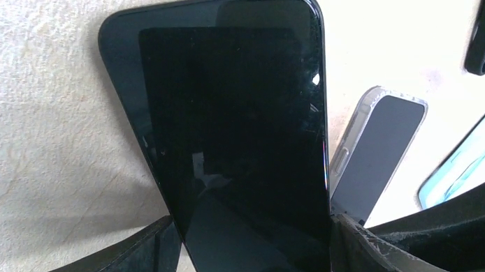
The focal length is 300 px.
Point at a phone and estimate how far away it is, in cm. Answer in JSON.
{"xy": [213, 62], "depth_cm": 10.0}
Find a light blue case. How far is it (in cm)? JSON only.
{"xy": [444, 183], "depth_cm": 36.8}
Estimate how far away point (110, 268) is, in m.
0.081
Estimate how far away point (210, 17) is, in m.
0.094
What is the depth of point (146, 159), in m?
0.116
